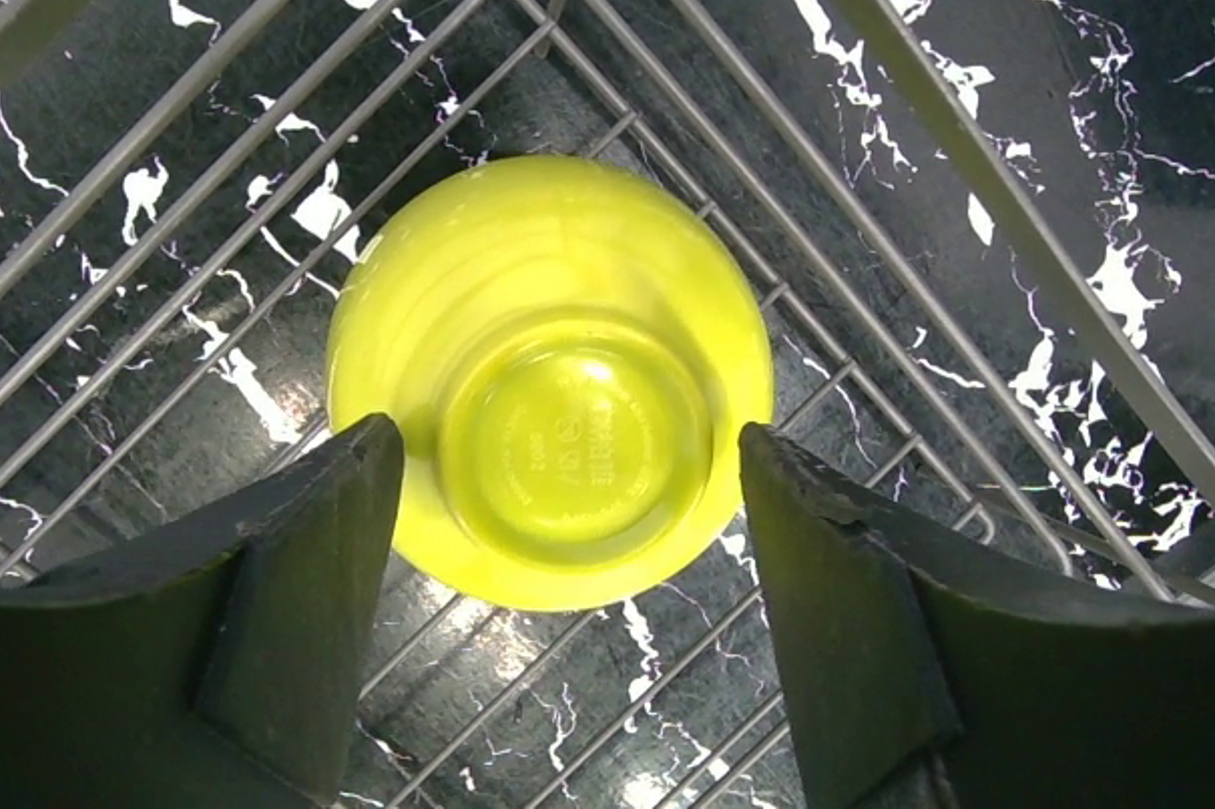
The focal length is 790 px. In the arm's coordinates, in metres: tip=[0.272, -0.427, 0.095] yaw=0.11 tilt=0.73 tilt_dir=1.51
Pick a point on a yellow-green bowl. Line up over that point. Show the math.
Yellow-green bowl: pixel (553, 328)
Where the gripper would land: (575, 436)
Offset right in the image ≈ -0.005 m
Offset up in the image ≈ 0.022 m
Image right, in the arm's axes = (cos(yaw), sin(yaw)) = (cos(0.11), sin(0.11)) = (0.994, 0.110)
Image up, in the arm's axes = (-sin(yaw), cos(yaw)) = (-0.110, 0.994)
Move = offset right · image right + offset up · image up = -0.005 · (0.994, 0.110) + 0.022 · (-0.110, 0.994) = (-0.007, 0.021) m
Target = tip + move = (0.272, -0.427) + (-0.007, 0.021) = (0.265, -0.406) m
Length of the move = √((-0.007)² + 0.021²) = 0.022 m
Lined up before the move (within 0.02 m)? 0.022 ≥ 0.02, so no
